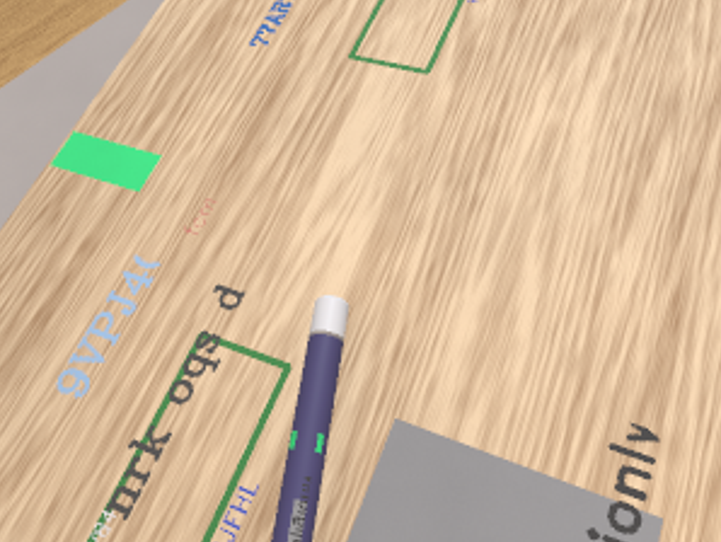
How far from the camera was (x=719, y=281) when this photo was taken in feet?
0.751

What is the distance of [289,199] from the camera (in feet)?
0.861

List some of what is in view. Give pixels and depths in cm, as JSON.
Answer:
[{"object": "pen", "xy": [293, 528], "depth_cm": 20.5}]

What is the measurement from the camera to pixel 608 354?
0.224 meters

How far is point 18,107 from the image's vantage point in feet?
0.993

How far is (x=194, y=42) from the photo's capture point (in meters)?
0.303

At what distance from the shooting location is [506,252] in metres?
0.242

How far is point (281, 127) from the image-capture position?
27.7 cm

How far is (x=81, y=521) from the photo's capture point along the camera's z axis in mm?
224
